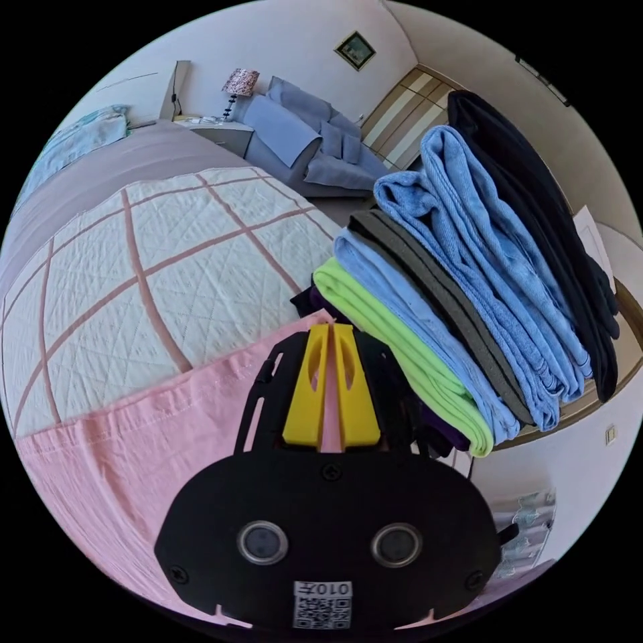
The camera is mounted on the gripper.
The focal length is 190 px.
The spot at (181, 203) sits twenty-two centimetres from the camera.
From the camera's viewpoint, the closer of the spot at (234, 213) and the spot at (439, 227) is the spot at (439, 227).
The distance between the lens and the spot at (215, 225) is twenty-four centimetres.
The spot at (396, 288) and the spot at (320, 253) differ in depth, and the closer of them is the spot at (396, 288).
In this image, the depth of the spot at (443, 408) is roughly seventeen centimetres.
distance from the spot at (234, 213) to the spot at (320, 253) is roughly seventeen centimetres
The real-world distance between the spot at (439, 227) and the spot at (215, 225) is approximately twenty-nine centimetres.
